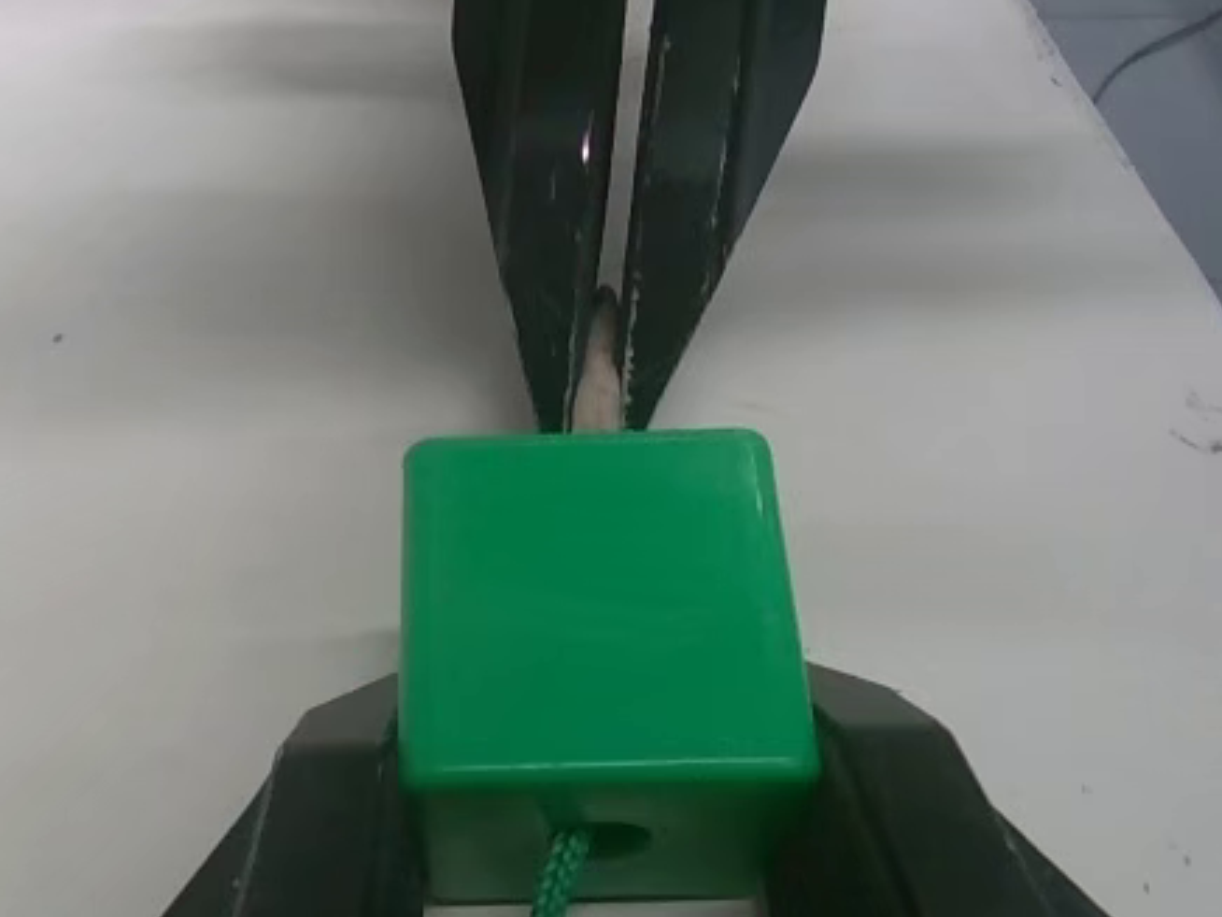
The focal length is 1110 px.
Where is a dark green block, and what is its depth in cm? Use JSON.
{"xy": [603, 649], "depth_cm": 7.6}
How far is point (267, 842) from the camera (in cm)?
6.9
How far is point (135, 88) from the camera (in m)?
0.159
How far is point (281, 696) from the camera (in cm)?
10.5
